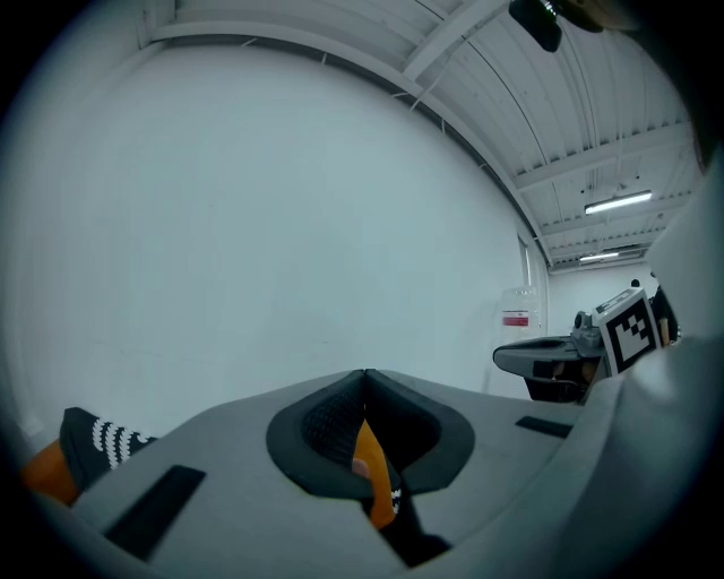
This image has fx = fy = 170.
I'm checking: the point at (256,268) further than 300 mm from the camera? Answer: yes
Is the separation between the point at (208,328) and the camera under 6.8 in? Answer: no
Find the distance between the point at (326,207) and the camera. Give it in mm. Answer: 579 mm
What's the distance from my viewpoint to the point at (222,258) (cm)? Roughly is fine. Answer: 41 cm
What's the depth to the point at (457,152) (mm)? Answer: 1271 mm
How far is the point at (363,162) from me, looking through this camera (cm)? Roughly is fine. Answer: 69 cm
